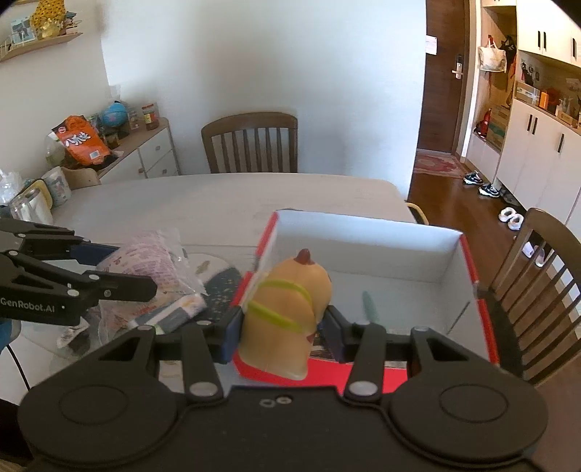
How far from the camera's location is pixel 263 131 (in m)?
1.206

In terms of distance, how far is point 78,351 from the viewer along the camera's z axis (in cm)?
32.1

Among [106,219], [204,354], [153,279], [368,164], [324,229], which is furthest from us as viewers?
[368,164]

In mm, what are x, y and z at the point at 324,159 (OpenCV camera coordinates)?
(203, -449, 1305)

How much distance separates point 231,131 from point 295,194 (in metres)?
0.737

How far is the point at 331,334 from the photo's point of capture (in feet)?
0.374

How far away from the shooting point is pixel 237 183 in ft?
2.222

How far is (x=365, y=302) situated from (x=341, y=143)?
41.46 inches

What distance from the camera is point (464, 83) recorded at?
195.8cm

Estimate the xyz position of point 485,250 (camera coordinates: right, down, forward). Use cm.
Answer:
(135.3, 0.7, 145.2)

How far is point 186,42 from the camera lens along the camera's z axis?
93.1cm

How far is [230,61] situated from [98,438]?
4.382 ft

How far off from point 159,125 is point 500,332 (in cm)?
171.3

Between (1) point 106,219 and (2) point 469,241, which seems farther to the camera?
(2) point 469,241

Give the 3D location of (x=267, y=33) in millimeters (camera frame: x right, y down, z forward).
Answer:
(-74, -940, 902)

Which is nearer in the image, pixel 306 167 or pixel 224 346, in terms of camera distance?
pixel 224 346

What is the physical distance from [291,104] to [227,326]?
1.246m

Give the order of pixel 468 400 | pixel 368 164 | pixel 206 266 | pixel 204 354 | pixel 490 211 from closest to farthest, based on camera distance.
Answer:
pixel 468 400, pixel 204 354, pixel 206 266, pixel 368 164, pixel 490 211

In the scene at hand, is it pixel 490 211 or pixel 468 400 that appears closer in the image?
pixel 468 400

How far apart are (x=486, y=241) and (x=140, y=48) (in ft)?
7.921

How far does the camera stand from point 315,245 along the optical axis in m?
0.405

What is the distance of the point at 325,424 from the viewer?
4.7cm

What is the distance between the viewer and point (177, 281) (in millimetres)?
172
